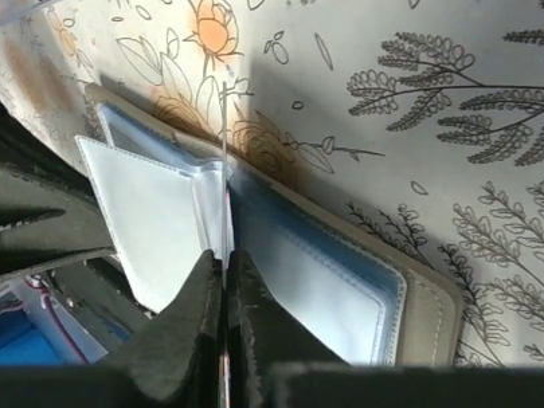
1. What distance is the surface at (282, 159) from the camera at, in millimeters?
159 millimeters
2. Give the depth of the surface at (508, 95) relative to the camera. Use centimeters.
10.1 centimeters
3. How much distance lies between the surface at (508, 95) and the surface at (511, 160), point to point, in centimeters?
1.2 centimeters
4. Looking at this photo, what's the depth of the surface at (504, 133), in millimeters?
105 millimeters
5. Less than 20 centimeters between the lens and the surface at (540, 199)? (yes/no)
Yes
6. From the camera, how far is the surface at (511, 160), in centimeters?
10.7 centimeters
